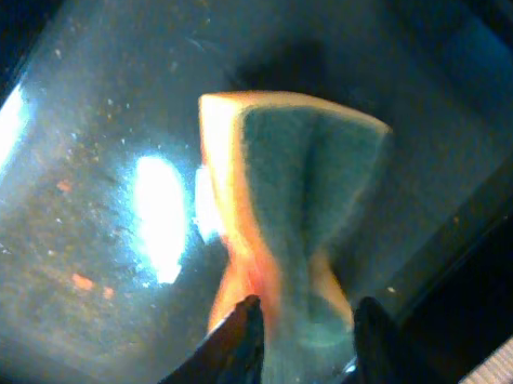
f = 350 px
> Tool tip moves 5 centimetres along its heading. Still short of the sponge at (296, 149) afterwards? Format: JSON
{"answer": false}
